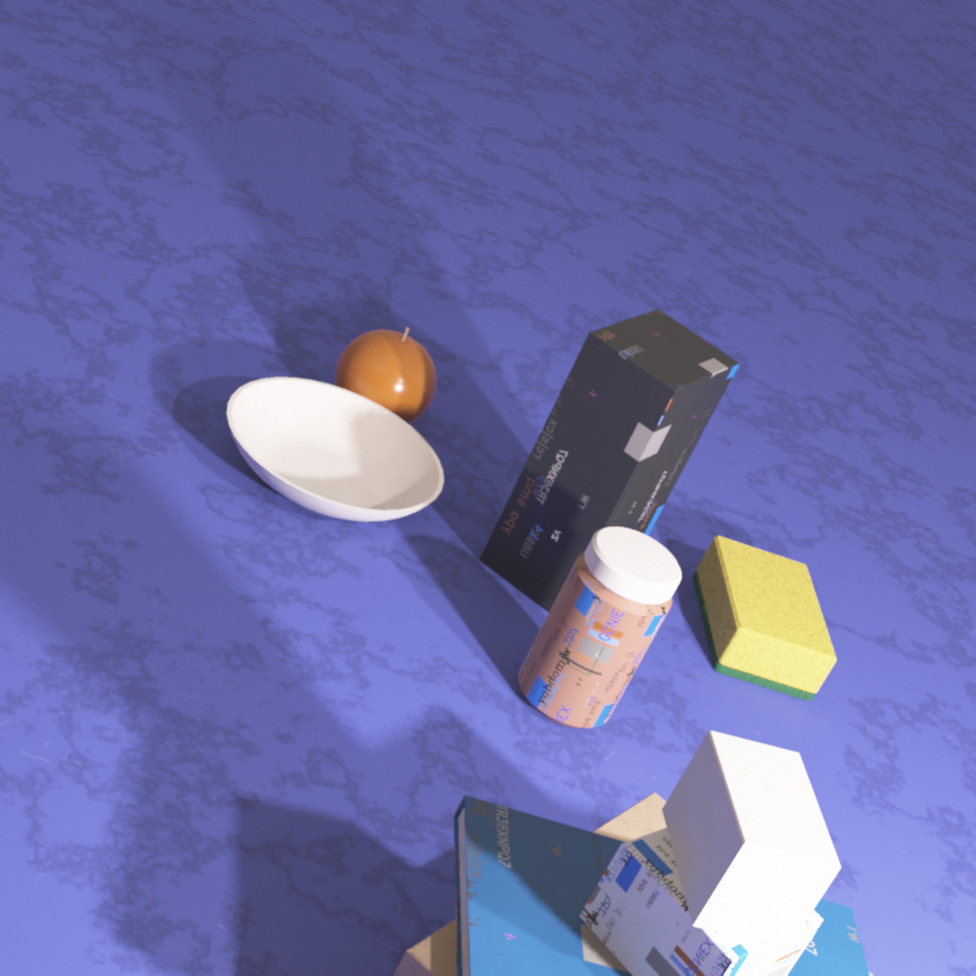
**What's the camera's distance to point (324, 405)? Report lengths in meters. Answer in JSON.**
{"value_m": 1.279}

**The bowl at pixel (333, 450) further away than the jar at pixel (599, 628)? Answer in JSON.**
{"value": true}

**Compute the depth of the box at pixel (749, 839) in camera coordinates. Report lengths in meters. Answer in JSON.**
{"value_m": 0.768}

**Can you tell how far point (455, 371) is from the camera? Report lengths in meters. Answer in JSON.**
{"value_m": 1.444}

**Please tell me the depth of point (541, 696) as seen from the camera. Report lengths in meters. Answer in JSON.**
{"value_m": 1.108}

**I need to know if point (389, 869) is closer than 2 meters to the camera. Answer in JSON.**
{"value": true}

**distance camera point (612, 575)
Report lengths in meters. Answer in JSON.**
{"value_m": 1.065}

